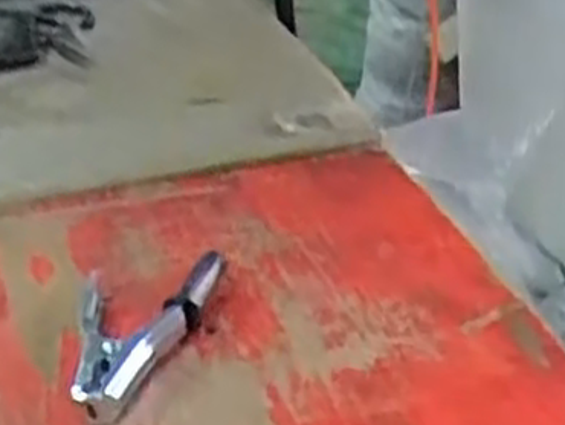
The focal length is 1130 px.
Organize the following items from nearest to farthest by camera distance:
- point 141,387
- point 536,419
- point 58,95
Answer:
point 536,419, point 141,387, point 58,95

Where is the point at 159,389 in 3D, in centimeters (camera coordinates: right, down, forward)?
(-6.4, 9.2, 60.1)

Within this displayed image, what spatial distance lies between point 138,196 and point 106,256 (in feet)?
0.363

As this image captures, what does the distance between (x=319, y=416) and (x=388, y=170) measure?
323mm

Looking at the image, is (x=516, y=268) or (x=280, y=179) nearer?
(x=280, y=179)

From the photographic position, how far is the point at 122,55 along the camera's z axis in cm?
118.1

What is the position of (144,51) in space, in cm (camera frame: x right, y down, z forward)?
(-14.4, -16.9, 119.4)

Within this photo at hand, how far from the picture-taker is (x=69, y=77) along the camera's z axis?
1122 millimetres

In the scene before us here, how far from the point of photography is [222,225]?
798 millimetres

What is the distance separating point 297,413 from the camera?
57.5 cm

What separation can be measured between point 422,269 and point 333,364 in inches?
5.00

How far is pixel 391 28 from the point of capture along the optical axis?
2.830 meters

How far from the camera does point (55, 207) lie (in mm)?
846

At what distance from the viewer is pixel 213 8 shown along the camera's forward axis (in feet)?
4.503

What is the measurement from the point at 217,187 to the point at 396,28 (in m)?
2.038

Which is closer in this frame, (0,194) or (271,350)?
(271,350)

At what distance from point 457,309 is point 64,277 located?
25.2cm

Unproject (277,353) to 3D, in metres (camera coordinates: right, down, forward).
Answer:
(-0.003, 0.078, 0.629)

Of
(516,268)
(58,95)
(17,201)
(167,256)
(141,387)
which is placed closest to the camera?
(141,387)

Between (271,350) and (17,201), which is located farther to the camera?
(17,201)

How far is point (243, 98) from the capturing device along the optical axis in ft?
3.409

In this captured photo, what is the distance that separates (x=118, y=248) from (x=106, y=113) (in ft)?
0.936

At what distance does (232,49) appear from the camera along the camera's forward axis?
3.904 feet
